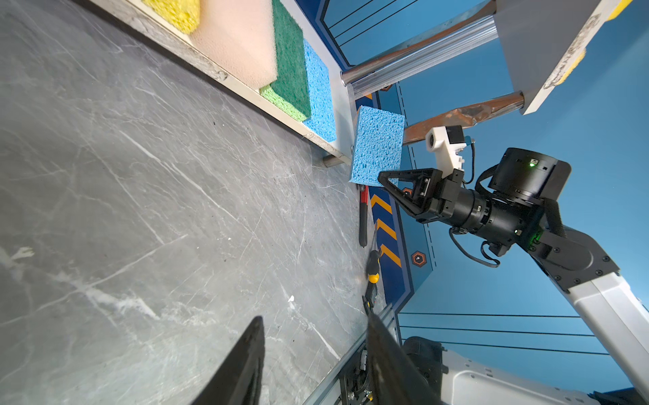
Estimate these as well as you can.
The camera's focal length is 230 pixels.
the blue sponge near (379, 131) offset from fingertips: 11 cm to the right, 1 cm up, 33 cm forward
forward distance from the jaw tips along the gripper's pointing direction to the pale-yellow sponge near (181, 19): 12 cm
lateral correction for the pinkish-beige sponge near (233, 35): left
